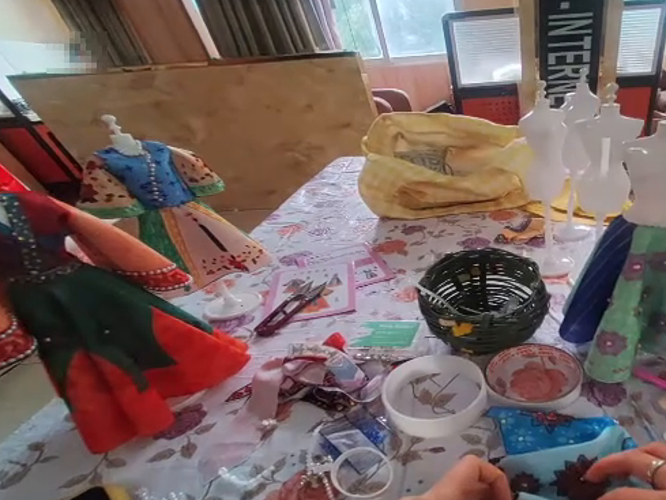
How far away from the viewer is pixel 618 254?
28.5 centimetres

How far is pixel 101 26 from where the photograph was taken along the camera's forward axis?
2.698m

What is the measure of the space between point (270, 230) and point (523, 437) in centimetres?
63.0

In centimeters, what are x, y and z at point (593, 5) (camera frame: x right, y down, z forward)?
(110.3, -143.9, 178.7)

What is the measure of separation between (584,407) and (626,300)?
12.0 centimetres

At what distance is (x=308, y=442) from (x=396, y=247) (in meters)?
0.387

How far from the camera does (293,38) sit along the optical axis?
2527mm

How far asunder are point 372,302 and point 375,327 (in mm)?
95

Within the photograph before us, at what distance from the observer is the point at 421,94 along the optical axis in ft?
13.142

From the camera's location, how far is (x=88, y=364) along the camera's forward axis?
0.377 meters

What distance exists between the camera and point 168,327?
16.00 inches

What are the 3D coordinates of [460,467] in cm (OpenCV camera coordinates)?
(6.6, 16.2, 22.3)

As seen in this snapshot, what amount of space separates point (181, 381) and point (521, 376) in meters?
0.292

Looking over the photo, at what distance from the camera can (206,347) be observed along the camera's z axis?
1.405 ft

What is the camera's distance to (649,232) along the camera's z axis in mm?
249

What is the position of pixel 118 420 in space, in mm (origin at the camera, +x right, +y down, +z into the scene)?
(-153, 172, 389)

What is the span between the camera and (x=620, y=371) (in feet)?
0.912
